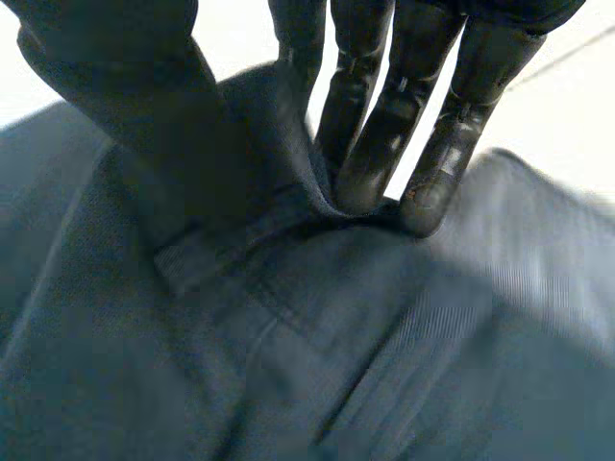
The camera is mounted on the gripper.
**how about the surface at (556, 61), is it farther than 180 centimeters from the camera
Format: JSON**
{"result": false}

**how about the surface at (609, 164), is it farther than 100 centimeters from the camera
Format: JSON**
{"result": false}

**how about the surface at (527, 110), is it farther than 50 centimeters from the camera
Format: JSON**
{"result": true}

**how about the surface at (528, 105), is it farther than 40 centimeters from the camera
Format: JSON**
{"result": true}

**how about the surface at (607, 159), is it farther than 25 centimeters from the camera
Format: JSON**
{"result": true}

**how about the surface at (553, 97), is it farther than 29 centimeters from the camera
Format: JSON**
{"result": true}

